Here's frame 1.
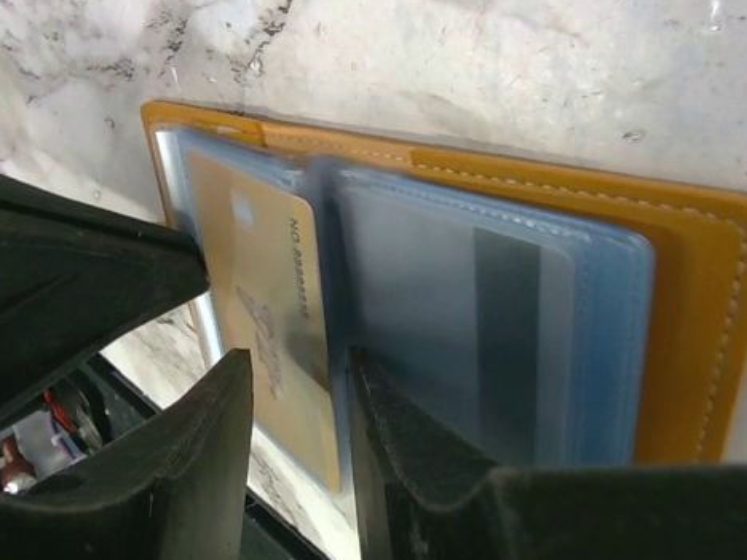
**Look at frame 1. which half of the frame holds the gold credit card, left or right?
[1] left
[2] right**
[1]

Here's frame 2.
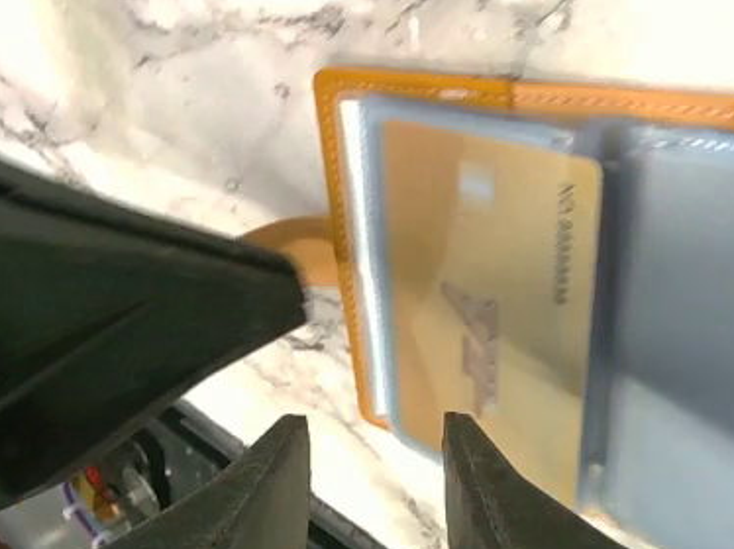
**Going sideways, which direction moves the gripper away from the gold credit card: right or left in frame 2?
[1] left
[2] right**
[1]

